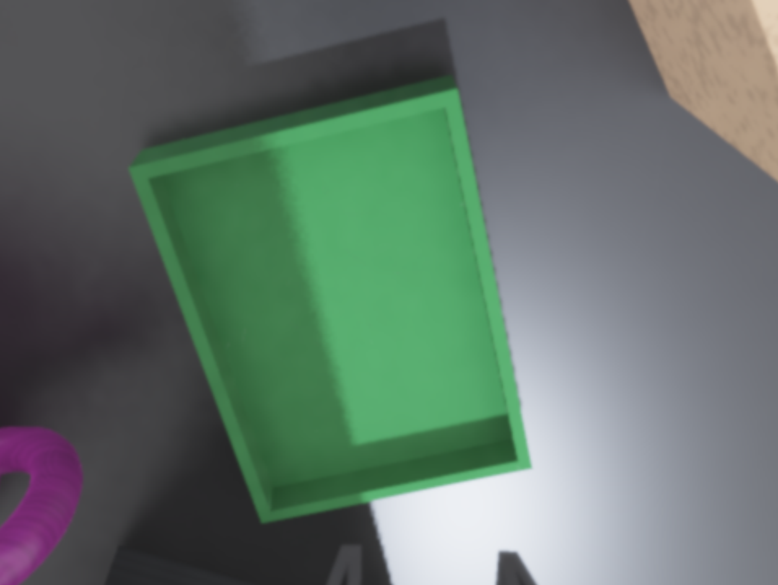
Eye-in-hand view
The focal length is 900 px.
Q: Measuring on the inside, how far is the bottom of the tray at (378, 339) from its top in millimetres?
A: 9 mm.
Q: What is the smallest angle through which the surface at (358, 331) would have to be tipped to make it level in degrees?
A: 0°.
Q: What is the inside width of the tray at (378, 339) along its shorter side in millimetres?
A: 60 mm.
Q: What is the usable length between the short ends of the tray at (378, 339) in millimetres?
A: 86 mm.
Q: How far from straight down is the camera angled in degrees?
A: 26°.
